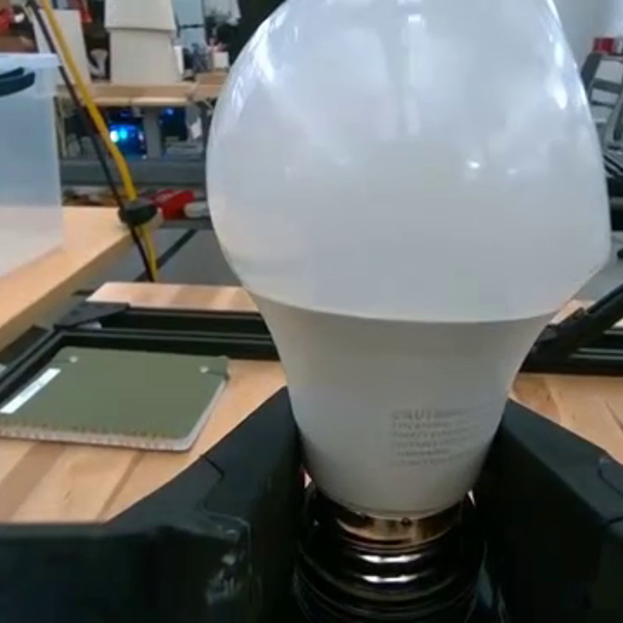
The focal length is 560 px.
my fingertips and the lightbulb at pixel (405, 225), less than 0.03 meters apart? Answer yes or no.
No
